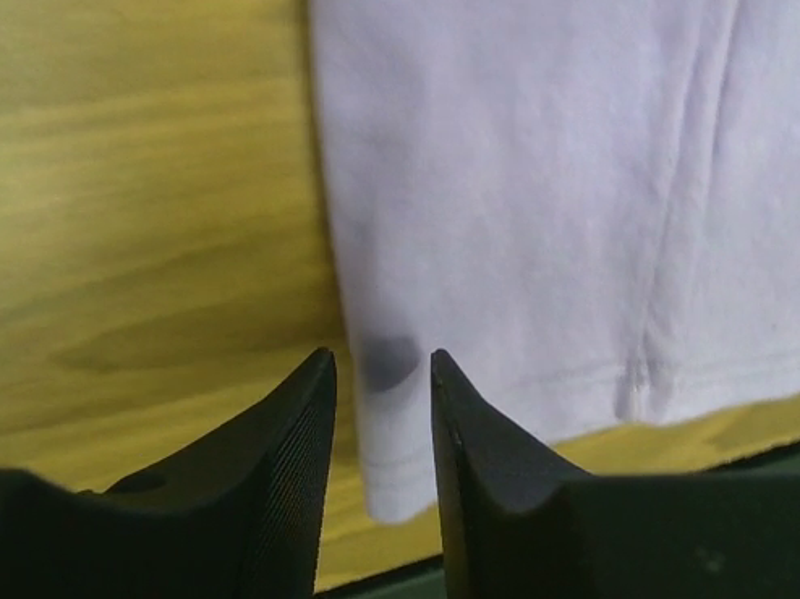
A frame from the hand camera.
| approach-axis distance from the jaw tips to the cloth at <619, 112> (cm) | 5.2 |
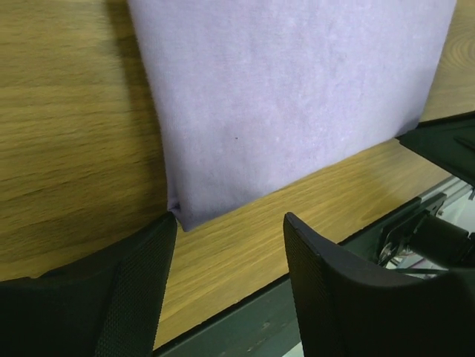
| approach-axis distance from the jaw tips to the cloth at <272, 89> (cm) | 4.5 |
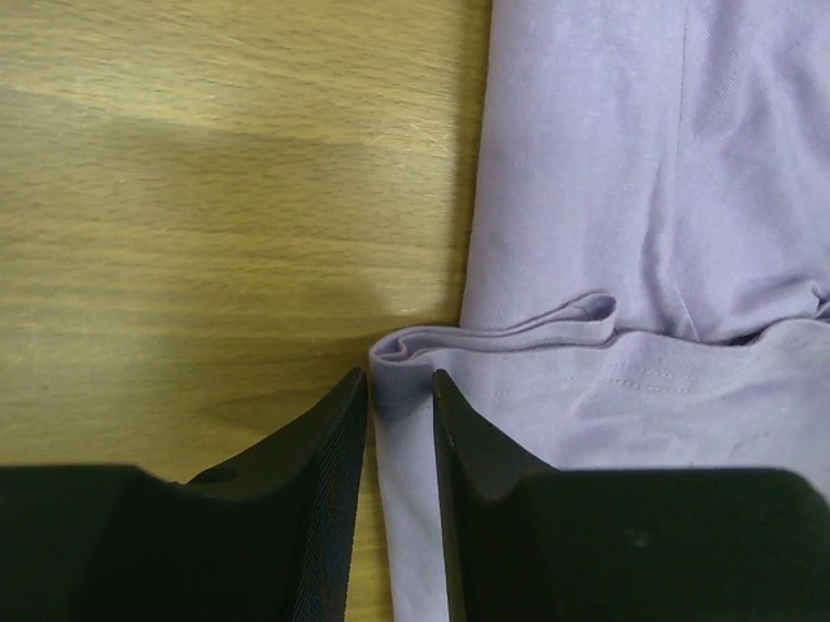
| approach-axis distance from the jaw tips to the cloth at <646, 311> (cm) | 3.2 |
